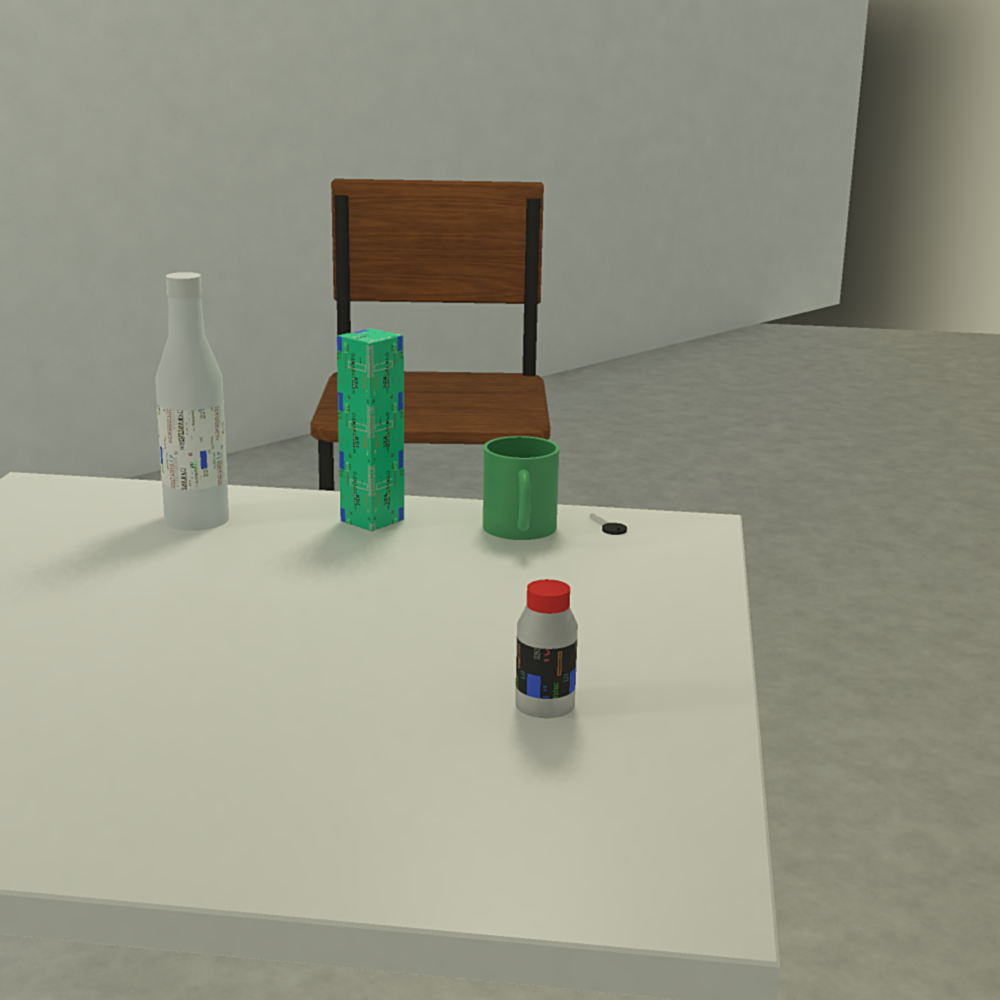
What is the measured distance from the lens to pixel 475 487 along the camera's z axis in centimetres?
373.8

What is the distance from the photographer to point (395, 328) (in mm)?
4299

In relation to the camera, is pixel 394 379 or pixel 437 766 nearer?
pixel 437 766

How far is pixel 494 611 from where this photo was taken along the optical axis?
46.41 inches

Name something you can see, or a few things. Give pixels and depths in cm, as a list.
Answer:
- mug [520,487]: 128.6 cm
- bottle [190,415]: 130.4 cm

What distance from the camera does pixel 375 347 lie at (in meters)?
1.293

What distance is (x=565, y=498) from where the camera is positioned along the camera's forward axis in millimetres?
3669

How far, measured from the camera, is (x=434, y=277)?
9.617ft

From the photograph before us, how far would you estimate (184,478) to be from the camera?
52.12 inches

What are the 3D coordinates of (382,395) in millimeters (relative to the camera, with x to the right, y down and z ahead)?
(-106, -95, 1315)

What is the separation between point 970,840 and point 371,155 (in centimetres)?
261.2

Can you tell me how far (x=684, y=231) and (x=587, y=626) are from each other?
420.2 centimetres

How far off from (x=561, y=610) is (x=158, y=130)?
114.30 inches

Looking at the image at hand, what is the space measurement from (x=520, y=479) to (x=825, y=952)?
3.277ft

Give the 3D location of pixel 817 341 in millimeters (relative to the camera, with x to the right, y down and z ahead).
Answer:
(1175, -587, 5380)

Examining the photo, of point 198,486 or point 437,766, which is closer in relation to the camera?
point 437,766

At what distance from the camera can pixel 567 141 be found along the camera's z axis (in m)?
4.631

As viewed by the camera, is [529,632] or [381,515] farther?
[381,515]
